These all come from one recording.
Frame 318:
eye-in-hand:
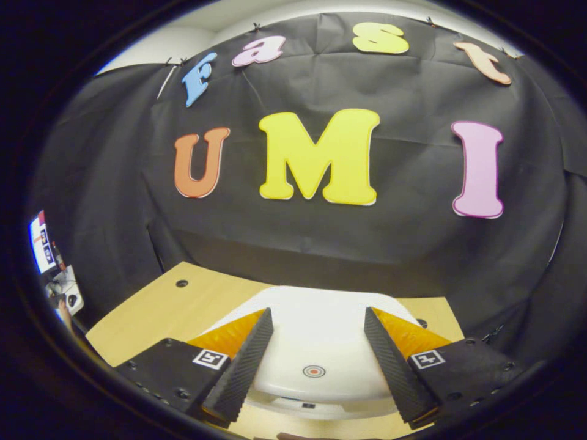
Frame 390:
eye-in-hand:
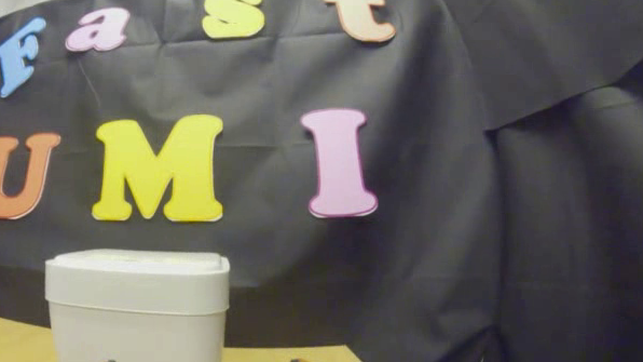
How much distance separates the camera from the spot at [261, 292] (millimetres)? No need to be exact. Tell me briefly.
Its depth is about 780 mm.
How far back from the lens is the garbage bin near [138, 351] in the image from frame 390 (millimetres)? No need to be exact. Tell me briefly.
About 266 mm.
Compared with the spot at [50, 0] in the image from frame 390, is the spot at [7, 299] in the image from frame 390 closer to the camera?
Yes.
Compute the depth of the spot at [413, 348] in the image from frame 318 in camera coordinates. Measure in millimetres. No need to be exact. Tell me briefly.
66 mm from the camera.
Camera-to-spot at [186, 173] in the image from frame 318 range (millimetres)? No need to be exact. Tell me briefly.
Estimated at 708 mm.
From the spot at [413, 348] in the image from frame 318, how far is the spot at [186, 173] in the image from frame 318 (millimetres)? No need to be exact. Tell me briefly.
Roughly 873 mm in a straight line.
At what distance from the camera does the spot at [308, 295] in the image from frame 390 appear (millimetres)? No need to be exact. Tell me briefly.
It's 803 mm away.
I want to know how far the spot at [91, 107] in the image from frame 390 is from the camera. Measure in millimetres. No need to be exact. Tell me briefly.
The depth is 820 mm.
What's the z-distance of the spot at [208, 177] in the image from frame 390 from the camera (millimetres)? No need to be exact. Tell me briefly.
The depth is 829 mm.
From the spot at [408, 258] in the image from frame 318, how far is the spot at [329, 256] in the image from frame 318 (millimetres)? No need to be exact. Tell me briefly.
About 244 mm.
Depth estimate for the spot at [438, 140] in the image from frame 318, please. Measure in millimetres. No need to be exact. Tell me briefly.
367 mm.
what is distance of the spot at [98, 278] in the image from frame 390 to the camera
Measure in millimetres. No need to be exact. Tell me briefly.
265 mm, roughly.
